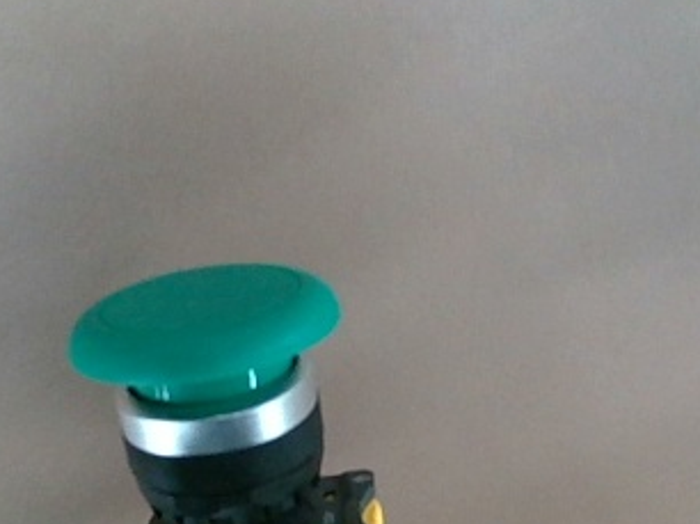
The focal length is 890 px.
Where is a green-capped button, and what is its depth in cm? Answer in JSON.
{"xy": [216, 335], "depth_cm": 12.6}
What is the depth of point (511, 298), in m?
0.271
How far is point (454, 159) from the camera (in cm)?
25.3
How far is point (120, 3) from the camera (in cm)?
23.6
